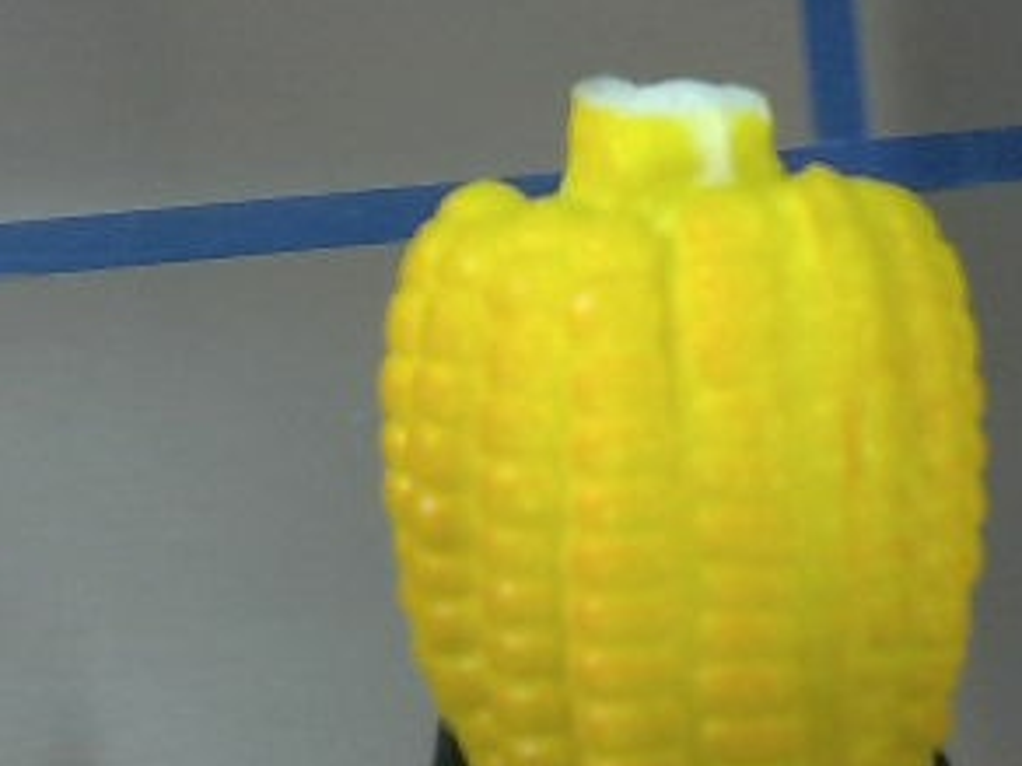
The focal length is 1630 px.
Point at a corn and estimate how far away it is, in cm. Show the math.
Location: (680, 386)
Endpoints: (400, 564), (978, 564)
Size in the image = 978 - 400 = 578 px
Actual size ≈ 4.5 cm
Depth = focal length × actual size / size in the image = 1630 × 4.5 / 578 = 12.7 cm
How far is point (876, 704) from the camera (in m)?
0.122
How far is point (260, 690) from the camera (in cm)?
29.5
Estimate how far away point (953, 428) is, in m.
0.126
